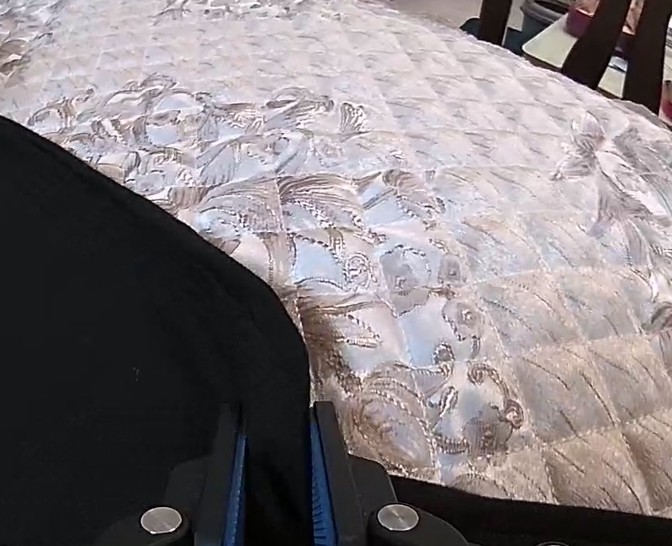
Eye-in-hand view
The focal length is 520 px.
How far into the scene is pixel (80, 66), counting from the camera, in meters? Approx. 0.251 meters.
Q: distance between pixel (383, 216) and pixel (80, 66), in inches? Approx. 7.9 inches.
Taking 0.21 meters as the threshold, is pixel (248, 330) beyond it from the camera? No.
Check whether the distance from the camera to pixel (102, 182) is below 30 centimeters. Yes.
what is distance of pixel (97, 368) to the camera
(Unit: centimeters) Approx. 13.0 centimeters.
